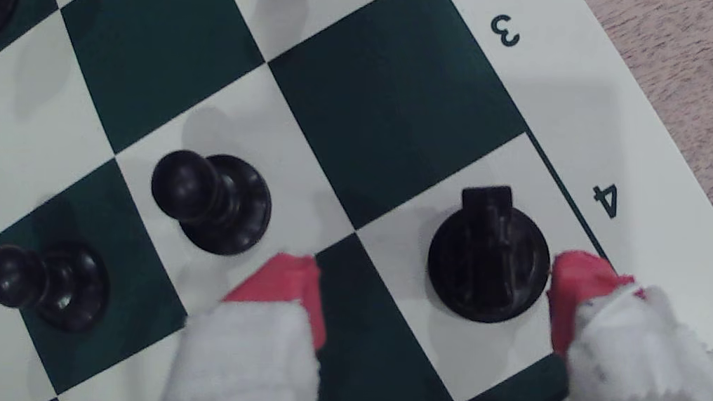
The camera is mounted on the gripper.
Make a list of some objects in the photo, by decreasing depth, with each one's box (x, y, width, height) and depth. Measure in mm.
black chess pawn: [152, 150, 119, 106]; 147 mm
black chess pawn: [427, 186, 123, 137]; 138 mm

